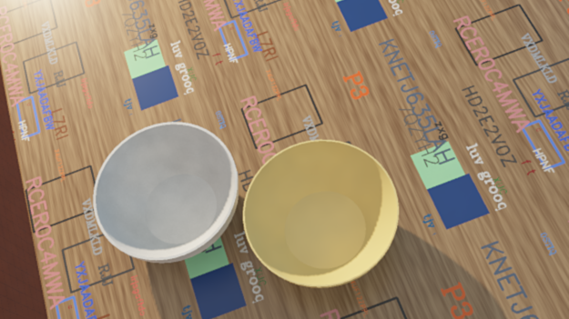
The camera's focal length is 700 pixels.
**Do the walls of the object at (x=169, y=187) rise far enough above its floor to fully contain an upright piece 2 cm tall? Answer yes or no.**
Yes.

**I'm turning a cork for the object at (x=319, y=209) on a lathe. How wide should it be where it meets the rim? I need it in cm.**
12

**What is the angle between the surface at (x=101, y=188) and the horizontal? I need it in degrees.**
81

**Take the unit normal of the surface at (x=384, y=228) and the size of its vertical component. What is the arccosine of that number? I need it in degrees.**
58

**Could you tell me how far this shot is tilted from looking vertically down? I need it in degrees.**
26

